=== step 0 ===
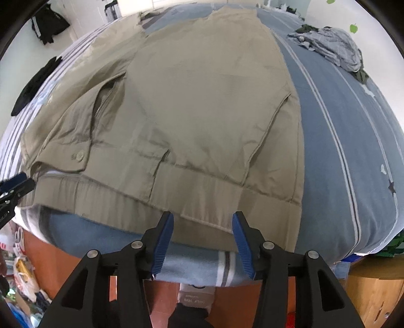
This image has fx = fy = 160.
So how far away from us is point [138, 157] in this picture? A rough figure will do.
7in.
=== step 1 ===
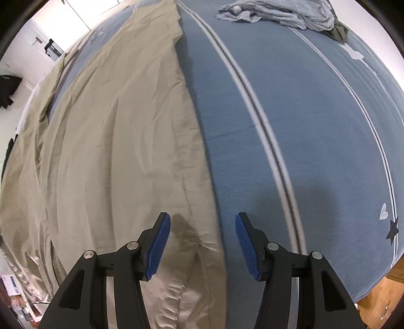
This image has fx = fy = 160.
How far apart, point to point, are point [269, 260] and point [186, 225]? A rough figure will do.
3in.
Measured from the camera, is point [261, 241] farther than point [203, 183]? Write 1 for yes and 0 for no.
0
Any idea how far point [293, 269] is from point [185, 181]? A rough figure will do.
4in.
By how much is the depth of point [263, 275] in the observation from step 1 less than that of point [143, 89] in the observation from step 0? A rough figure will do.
5in.
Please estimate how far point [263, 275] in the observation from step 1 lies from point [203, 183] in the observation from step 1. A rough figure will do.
3in.
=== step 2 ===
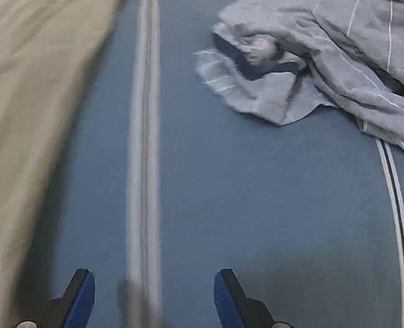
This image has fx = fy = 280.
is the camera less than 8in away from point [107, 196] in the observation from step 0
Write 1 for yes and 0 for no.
1
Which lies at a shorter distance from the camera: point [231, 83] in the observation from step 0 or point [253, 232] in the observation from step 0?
Point [253, 232] in the observation from step 0.
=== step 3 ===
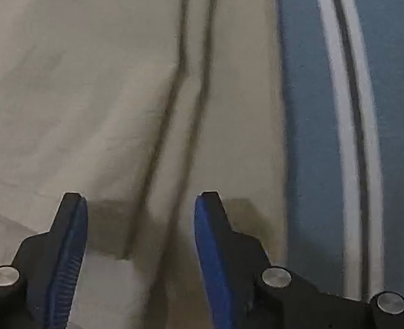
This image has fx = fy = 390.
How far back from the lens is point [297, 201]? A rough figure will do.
5in.
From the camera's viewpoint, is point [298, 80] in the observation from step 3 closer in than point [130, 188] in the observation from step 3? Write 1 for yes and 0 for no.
0
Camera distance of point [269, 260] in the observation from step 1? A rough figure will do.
3in.
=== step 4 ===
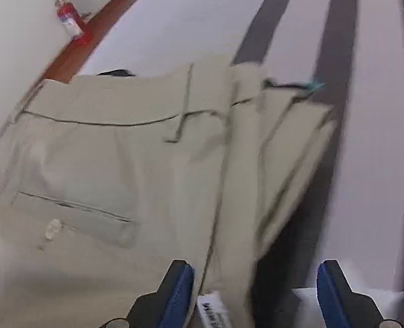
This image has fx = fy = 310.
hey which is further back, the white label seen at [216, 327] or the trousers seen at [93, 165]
The trousers.
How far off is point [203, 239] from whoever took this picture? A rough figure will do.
5in.
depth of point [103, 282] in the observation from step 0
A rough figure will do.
2in.
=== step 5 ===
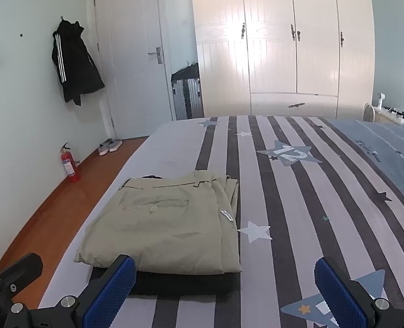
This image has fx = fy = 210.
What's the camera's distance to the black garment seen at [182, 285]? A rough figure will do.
11in.
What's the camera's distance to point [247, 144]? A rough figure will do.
31in.
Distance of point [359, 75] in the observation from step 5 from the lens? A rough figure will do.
53in.
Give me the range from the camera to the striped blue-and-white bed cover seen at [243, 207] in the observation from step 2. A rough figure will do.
6in.
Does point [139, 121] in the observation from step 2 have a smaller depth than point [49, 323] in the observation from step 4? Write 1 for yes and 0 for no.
0
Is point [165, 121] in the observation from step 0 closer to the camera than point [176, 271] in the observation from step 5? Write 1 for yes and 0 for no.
1
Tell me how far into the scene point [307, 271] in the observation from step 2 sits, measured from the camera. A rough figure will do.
6in.
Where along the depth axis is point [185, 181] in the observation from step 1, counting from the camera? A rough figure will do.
5in.
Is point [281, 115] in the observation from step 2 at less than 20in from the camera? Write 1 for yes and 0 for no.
1
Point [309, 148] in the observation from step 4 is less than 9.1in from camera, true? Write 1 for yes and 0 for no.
1
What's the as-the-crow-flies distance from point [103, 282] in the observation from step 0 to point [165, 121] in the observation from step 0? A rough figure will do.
7in.
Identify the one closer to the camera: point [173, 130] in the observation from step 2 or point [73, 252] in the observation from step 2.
Point [73, 252] in the observation from step 2.
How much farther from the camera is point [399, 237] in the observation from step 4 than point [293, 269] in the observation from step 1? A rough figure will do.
4in.
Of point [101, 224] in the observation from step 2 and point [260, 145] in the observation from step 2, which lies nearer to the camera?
Point [101, 224] in the observation from step 2.
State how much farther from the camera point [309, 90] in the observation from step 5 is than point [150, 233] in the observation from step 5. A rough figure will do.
46in.
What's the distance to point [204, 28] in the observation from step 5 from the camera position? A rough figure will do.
56in.
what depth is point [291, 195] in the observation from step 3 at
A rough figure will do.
5in.
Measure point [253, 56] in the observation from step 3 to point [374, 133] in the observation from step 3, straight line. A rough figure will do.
2in.
